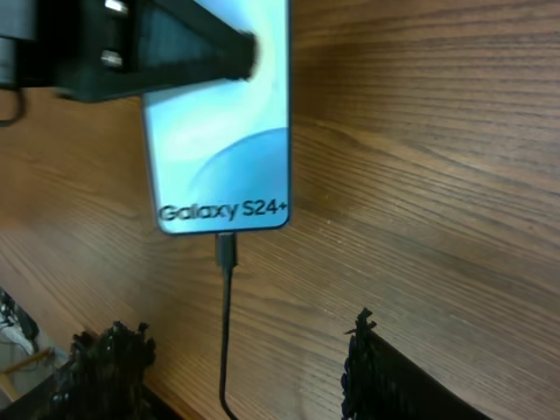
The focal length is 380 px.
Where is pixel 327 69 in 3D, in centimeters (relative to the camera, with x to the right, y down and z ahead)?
(4.2, -12.7, 34.5)

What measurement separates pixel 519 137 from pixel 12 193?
756mm

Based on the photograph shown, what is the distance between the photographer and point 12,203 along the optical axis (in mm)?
651

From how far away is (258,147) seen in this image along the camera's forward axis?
205 mm

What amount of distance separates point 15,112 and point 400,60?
0.663 m

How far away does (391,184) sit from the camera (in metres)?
0.320

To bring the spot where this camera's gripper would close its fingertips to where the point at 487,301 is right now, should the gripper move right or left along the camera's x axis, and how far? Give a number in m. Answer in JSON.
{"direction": "right", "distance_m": 0.159}

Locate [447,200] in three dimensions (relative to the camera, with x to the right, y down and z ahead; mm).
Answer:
(127, -8, 300)

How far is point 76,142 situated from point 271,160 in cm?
45.8

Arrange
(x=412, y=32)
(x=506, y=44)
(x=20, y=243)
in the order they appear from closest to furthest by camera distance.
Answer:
(x=506, y=44) < (x=412, y=32) < (x=20, y=243)

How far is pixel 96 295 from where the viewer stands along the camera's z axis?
52.4 centimetres

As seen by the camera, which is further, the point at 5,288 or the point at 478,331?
the point at 5,288

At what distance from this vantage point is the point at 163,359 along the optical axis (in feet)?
1.496

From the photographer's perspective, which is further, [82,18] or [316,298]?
[316,298]

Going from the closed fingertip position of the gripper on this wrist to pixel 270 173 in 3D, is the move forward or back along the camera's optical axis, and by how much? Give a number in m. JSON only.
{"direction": "forward", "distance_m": 0.116}

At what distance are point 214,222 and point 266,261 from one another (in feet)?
0.569

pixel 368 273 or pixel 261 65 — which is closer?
pixel 261 65

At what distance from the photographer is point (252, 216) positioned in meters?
0.218

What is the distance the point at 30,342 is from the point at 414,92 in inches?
106.11

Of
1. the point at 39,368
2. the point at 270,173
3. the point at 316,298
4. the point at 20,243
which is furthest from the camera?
the point at 39,368

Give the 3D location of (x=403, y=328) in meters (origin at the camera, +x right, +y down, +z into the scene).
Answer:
(0.100, 0.096, 0.317)

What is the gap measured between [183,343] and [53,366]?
7.318 ft

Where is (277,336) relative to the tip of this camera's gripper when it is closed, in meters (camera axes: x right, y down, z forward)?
(0.005, 0.091, 0.282)

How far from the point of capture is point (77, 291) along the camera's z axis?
1.799 ft

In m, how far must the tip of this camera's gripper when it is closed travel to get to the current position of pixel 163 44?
0.134

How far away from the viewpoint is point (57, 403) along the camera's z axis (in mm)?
55

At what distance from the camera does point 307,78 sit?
1.166ft
